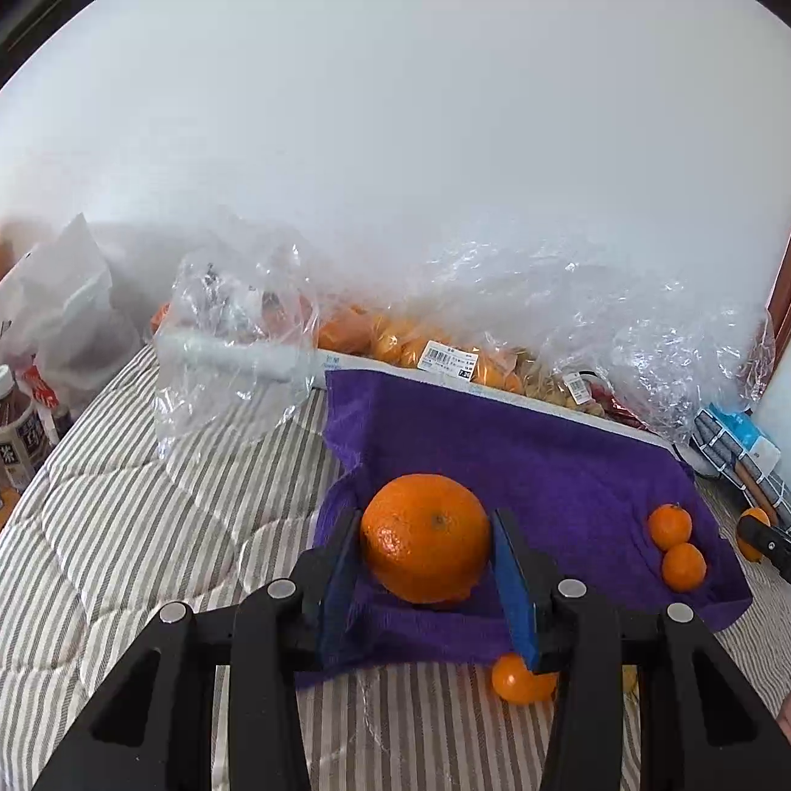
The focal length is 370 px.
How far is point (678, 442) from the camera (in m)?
0.370
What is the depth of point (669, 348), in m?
0.383
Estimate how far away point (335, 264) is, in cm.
40.5
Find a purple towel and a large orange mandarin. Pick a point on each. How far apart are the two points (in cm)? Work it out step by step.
Purple towel: pixel (581, 490), depth: about 30.3 cm
Large orange mandarin: pixel (426, 536), depth: about 10.1 cm
Difference in the image plane: about 13.9 cm
Depth difference = 30.3 - 10.1 = 20.2 cm
Distance = sqrt(difference in the image plane^2 + depth difference^2) = sqrt(13.9^2 + 20.2^2) = 24.5 cm
